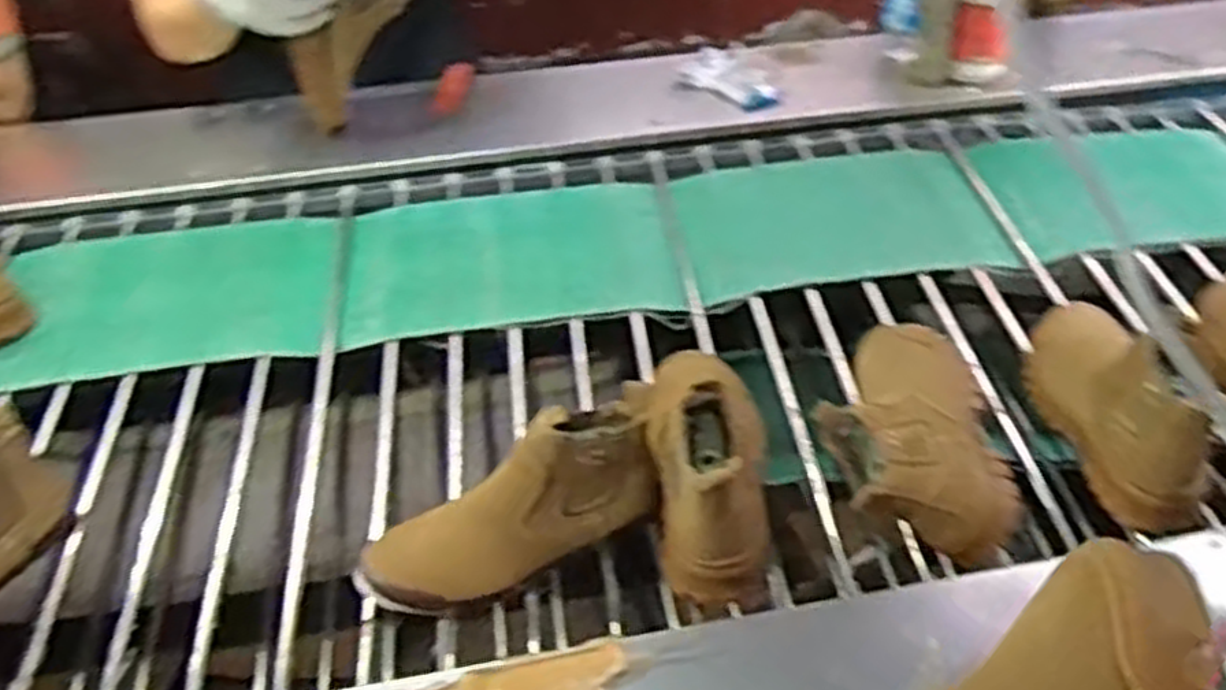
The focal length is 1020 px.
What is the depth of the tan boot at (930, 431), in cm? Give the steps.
Endpoints: (867, 331), (980, 568)
Real size ≈ 25.7 cm
Size in the image = √((980 - 867)² + (568 - 331)²) = 263 px
Depth = focal length × real size / size in the image = 1020 × 25.7 / 263 = 99.7 cm
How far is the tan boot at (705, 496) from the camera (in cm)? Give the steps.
Endpoints: (692, 350), (725, 608)
Real size ≈ 24.1 cm
Size in the image = √((725 - 692)² + (608 - 350)²) = 260 px
Depth = focal length × real size / size in the image = 1020 × 24.1 / 260 = 94.5 cm
